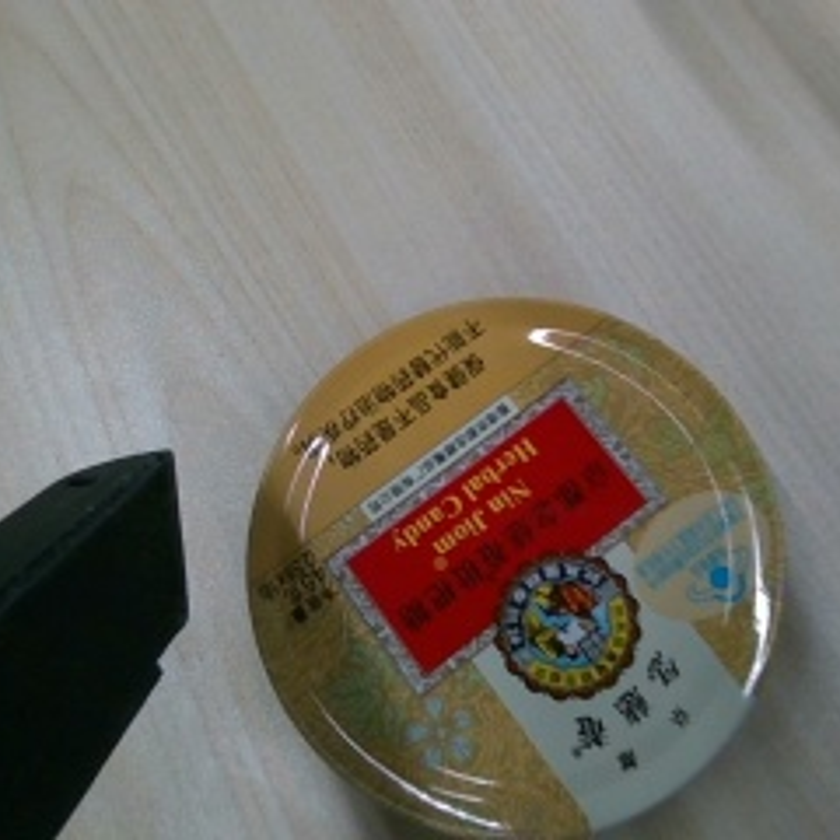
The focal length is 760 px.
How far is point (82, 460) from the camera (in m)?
0.126
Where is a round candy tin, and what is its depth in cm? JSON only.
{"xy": [519, 558], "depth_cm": 9.8}
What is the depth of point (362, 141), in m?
0.137
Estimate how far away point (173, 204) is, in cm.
13.6
